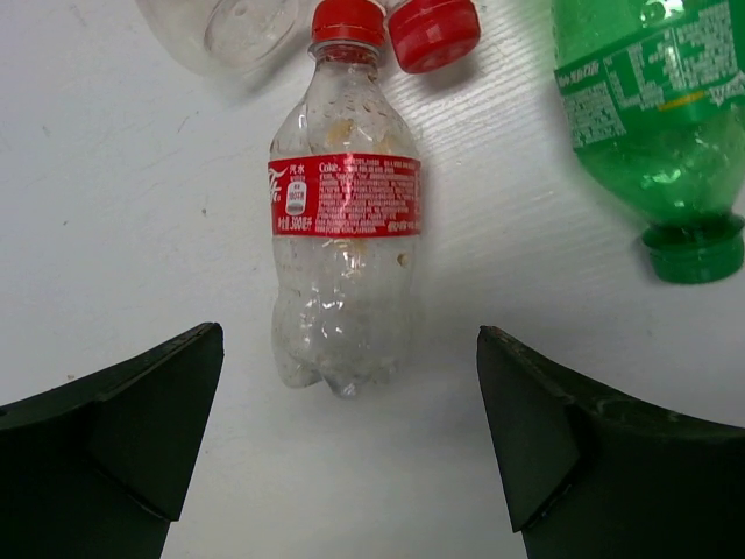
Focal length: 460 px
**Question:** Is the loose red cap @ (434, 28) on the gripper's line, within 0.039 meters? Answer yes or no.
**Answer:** no

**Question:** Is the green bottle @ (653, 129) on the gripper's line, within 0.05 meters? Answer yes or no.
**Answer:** no

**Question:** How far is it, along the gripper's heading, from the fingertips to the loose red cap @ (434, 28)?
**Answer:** Around 8.7 centimeters forward.

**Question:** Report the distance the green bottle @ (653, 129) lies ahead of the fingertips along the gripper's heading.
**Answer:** Estimated 5.1 centimeters.

